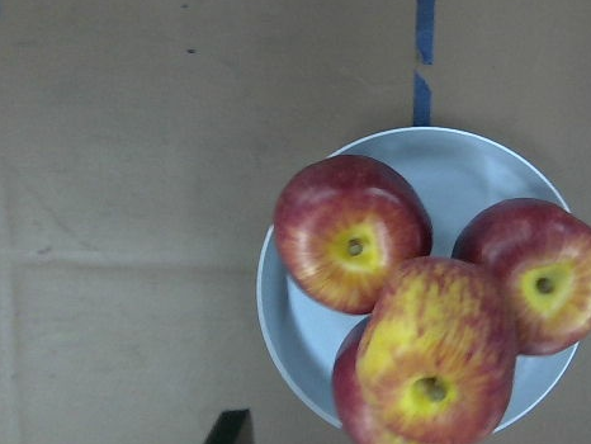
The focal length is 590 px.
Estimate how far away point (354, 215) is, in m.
0.262
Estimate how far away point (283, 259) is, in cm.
27.3
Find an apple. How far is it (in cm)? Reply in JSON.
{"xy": [350, 220], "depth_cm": 26.3}
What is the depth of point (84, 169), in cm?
32.5
